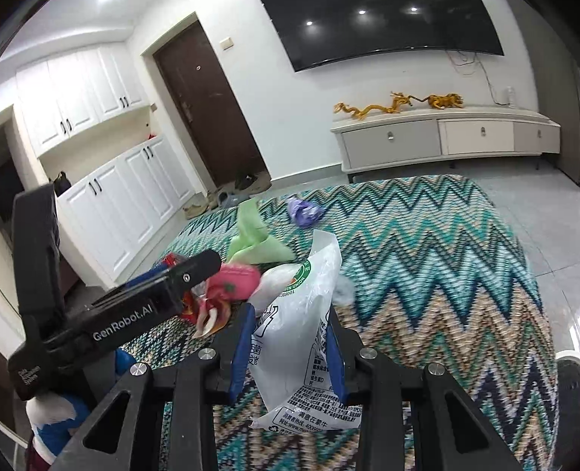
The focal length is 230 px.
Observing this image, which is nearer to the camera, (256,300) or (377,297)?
(377,297)

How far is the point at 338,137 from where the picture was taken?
121.5cm

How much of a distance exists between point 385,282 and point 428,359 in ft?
0.273

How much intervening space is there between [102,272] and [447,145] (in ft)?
8.412

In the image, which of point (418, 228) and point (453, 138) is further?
point (453, 138)

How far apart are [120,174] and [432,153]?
7.847ft

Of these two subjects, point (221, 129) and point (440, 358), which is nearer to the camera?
point (440, 358)

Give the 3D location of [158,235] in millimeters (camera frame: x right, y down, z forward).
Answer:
(-1255, -21, 1971)

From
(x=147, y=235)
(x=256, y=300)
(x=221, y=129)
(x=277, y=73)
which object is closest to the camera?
(x=256, y=300)

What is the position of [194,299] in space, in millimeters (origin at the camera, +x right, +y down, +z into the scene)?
(-99, 65, 218)

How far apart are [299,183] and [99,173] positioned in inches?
67.17

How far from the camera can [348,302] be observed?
17.9cm

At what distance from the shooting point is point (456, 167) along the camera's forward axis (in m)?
1.189

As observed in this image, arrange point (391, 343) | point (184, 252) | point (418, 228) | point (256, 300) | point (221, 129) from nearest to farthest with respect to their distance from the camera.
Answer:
point (391, 343) → point (256, 300) → point (418, 228) → point (184, 252) → point (221, 129)

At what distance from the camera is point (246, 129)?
218.0 cm

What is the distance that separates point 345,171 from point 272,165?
65.8 cm

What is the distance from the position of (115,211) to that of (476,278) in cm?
216.7

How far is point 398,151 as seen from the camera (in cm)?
118.6

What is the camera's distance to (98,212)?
1387 millimetres

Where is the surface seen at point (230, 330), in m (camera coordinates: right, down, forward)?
(-0.025, 0.040, 0.090)

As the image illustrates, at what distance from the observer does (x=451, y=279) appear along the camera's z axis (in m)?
0.165

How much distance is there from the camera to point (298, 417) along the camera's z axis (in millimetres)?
97

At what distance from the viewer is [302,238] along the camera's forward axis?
0.297 m
